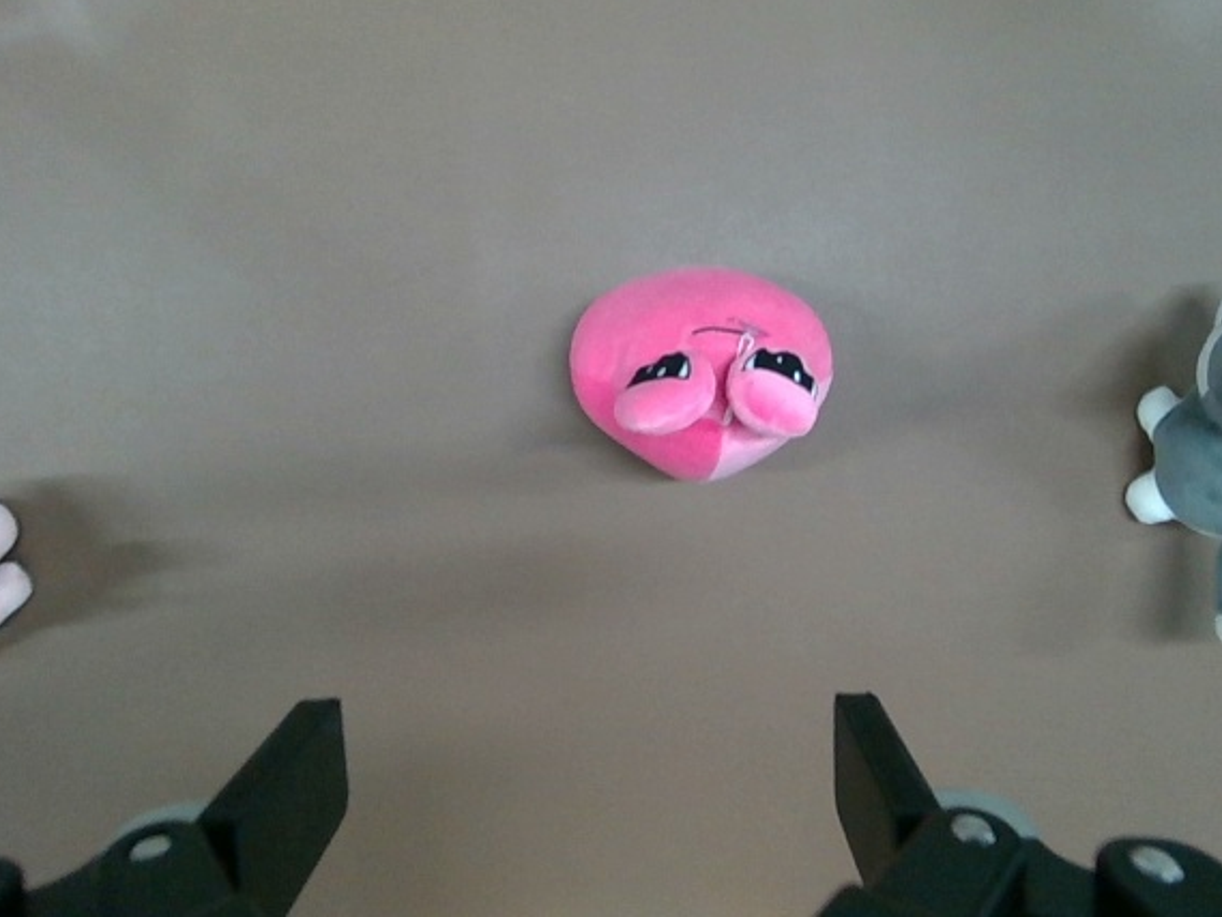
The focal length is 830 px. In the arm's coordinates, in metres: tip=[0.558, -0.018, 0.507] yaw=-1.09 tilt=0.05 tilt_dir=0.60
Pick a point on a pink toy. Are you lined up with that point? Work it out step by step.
Pink toy: at (699, 368)
Where the gripper would land: (629, 436)
Offset right in the image ~ 0.044 m
Offset up in the image ~ 0.058 m
Image right, in the arm's axes = (cos(yaw), sin(yaw)) = (cos(-1.09), sin(-1.09)) = (0.462, -0.887)
Image up, in the arm's axes = (-sin(yaw), cos(yaw)) = (0.887, 0.462)
Move = offset right * image right + offset up * image up = 0.044 * (0.462, -0.887) + 0.058 * (0.887, 0.462) = (0.072, -0.012) m
Goal = tip + move = (0.558, -0.018) + (0.072, -0.012) = (0.630, -0.030) m
Distance to move = sqrt(0.072**2 + (-0.012)**2) = 0.073 m
Lined up (within 0.02 m)? 0.073 >= 0.02, so no
